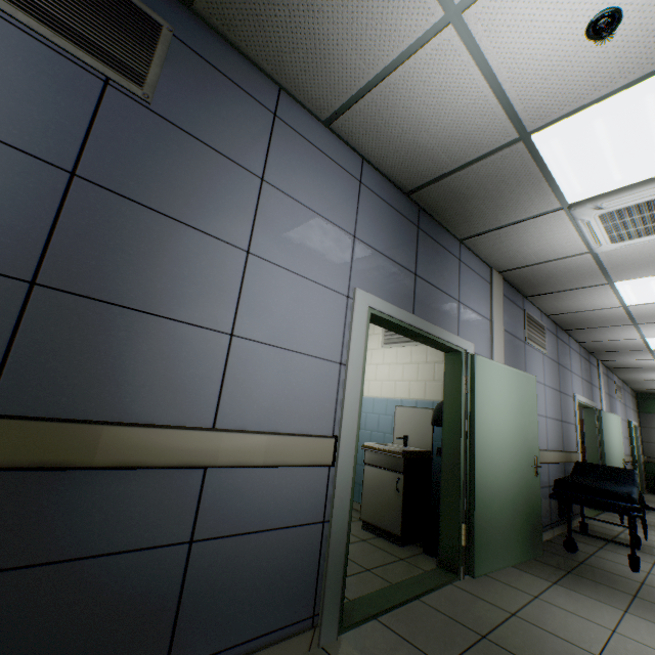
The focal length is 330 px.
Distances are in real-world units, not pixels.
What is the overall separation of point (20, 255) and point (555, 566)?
508cm

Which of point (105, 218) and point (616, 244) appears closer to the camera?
point (105, 218)

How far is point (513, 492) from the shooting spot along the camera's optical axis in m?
3.49

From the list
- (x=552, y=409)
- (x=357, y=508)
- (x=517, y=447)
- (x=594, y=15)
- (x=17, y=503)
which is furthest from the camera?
(x=552, y=409)

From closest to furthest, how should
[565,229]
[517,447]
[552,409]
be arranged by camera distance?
[565,229], [517,447], [552,409]

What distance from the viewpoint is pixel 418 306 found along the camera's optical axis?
2973 mm

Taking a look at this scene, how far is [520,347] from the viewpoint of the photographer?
459 centimetres

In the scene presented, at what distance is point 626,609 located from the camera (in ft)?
9.00

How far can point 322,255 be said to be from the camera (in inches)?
88.7

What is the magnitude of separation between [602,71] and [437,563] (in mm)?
3885

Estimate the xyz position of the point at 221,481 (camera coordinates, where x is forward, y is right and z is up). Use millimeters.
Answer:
(1623, -525, -763)

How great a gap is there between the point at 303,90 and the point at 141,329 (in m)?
1.83

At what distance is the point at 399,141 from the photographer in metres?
2.44

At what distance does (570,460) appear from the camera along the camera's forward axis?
213 inches

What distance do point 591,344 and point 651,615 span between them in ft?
17.5

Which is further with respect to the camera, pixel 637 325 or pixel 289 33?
pixel 637 325

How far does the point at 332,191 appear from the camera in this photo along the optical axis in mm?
2383

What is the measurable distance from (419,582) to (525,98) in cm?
361

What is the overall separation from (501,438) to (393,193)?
2755mm

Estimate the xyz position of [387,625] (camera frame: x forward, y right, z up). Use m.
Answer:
(2.13, 0.39, -1.94)

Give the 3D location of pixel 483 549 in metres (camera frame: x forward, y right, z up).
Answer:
(3.04, 1.45, -2.05)

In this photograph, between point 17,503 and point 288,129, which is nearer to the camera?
point 17,503

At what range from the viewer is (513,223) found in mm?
3246
